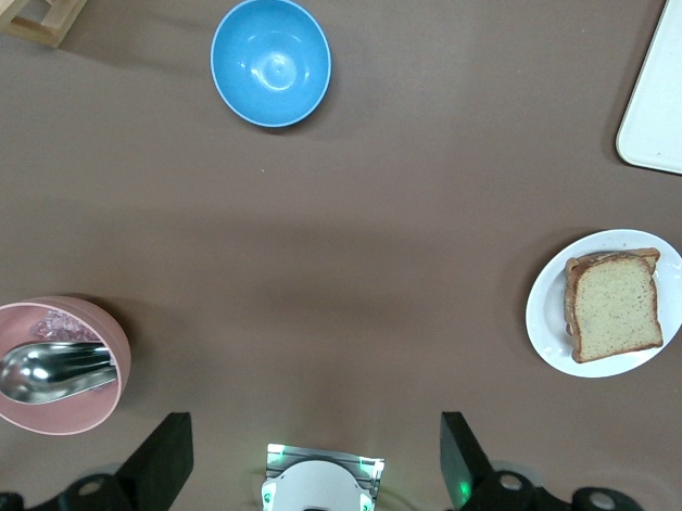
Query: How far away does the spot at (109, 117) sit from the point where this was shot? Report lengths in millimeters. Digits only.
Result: 544
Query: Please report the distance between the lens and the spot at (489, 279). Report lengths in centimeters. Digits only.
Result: 59.9
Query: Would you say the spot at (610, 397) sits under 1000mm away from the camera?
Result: Yes
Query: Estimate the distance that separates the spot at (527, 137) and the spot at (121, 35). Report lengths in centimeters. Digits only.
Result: 52.4
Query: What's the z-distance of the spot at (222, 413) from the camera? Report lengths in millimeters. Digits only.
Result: 673
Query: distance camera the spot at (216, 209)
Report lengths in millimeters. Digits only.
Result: 576
